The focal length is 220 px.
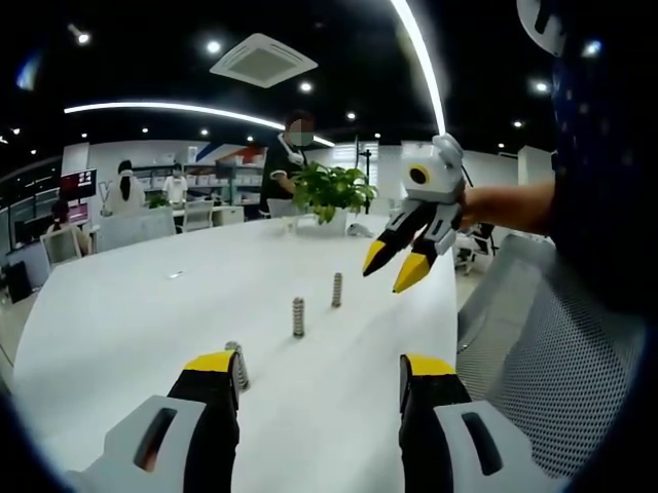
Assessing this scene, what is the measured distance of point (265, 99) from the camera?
314.5cm

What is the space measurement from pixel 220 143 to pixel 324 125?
103.97 inches

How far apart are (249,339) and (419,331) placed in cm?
24.6

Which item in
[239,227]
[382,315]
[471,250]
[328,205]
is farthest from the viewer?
[471,250]

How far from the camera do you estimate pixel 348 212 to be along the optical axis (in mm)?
938

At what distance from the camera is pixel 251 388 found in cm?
18.4

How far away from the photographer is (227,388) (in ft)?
0.232

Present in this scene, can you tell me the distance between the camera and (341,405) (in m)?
0.171

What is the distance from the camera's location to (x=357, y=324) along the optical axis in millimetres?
312

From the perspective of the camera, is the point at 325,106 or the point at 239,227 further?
the point at 325,106

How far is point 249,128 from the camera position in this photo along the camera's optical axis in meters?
4.598

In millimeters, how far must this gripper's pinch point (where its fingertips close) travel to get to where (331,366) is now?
131

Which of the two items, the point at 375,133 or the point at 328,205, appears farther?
the point at 375,133

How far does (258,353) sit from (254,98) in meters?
4.285

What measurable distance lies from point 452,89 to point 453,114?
2.831 ft

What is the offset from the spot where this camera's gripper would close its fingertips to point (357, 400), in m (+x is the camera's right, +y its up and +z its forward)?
(0.029, -0.084, 0.062)

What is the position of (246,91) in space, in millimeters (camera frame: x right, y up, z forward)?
(-1349, 2822, 2788)

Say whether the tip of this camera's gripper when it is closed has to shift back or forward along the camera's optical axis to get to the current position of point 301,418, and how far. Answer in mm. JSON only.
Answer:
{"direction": "forward", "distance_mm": 39}

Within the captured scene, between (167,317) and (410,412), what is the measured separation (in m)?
0.367

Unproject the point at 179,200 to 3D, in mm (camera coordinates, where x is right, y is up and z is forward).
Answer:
(-2636, 988, 3227)

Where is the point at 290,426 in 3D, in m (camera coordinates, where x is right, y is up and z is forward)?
(-0.030, -0.150, 0.144)

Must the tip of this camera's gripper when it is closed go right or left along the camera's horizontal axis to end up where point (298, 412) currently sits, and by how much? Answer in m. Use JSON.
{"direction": "left", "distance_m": 0.027}

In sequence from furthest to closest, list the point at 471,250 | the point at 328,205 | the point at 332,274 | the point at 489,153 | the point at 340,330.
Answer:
1. the point at 489,153
2. the point at 471,250
3. the point at 328,205
4. the point at 332,274
5. the point at 340,330

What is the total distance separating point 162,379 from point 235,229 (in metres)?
1.034

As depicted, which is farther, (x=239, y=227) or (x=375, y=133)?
(x=375, y=133)

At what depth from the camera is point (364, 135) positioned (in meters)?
4.597

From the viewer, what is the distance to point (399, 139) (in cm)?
437.7
